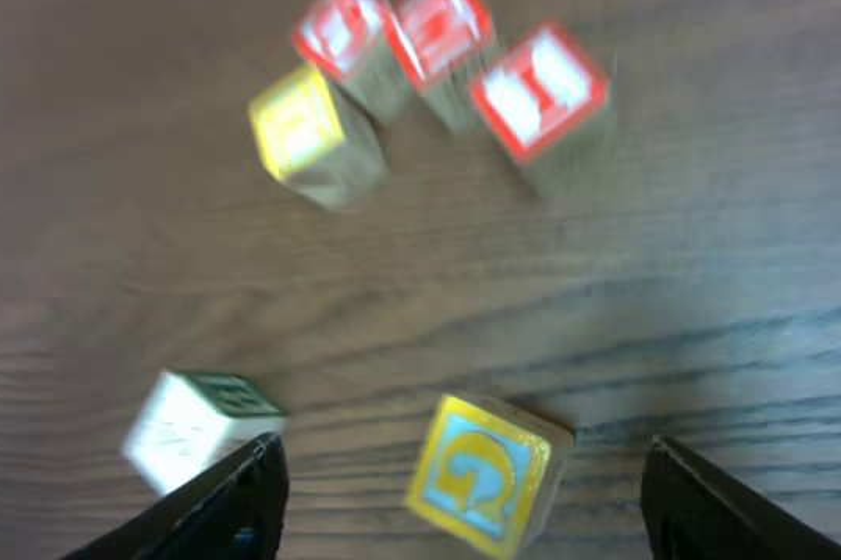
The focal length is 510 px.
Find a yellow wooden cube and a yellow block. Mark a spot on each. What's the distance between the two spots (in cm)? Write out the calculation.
Yellow wooden cube: at (315, 136), depth ≈ 16.3 cm
Yellow block: at (295, 111), depth ≈ 16.8 cm
Offset in the image plane ≈ 1.3 cm
Depth offset = 16.8 − 16.3 = 0.5 cm
Straight-line distance = √(offset in the image plane² + depth offset²) = √(1.3² + 0.5²) = 1.4 cm
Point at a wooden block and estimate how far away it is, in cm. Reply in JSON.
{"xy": [489, 473], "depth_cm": 11.8}
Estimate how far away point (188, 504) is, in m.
0.07
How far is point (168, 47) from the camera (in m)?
0.26
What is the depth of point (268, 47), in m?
0.23
